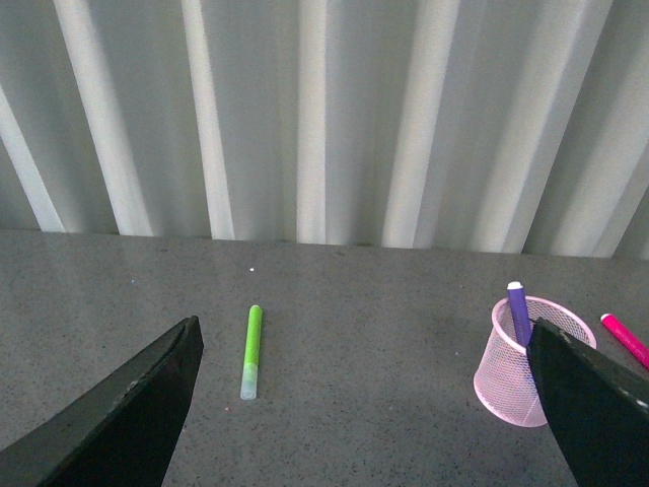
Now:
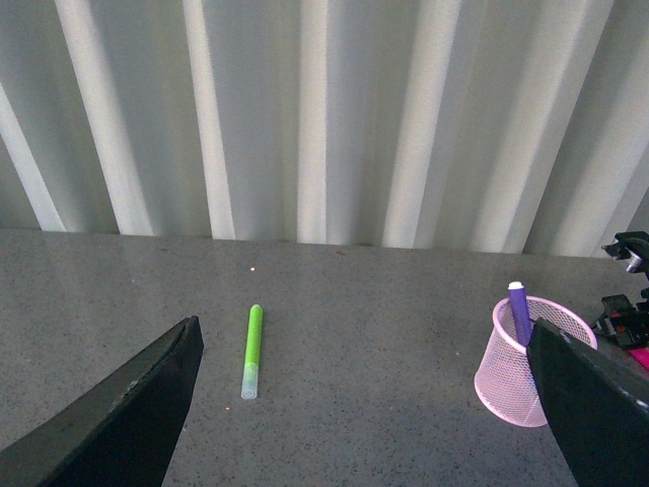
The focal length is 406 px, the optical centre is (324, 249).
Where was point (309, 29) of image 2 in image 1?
[308, 30]
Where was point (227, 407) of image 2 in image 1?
[226, 407]
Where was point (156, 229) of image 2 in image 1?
[156, 230]
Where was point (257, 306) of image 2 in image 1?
[256, 307]
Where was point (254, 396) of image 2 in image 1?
[253, 396]
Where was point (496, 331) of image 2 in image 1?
[495, 331]
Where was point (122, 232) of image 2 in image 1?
[121, 233]
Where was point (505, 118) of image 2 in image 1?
[504, 117]
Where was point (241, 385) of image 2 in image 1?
[241, 385]
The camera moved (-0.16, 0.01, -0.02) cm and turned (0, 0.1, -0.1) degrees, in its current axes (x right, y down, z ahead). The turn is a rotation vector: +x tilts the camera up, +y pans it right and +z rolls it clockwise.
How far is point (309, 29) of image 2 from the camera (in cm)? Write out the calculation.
Same point in image 1: (308, 30)
Lens distortion: small
Without the rotation = (308, 30) rotated by (0, -0.1, 0.1) degrees = (308, 30)
Shift in x = 308 - 309 = -1 px, too small to triangulate
Depth ≈ 50.6 cm
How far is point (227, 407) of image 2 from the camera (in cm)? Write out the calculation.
Same point in image 1: (226, 407)
Lens distortion: small
Without the rotation = (226, 407) rotated by (0, -0.1, 0.1) degrees = (225, 407)
Shift in x = 225 - 227 = -2 px, too small to triangulate
Depth ≈ 40.0 cm
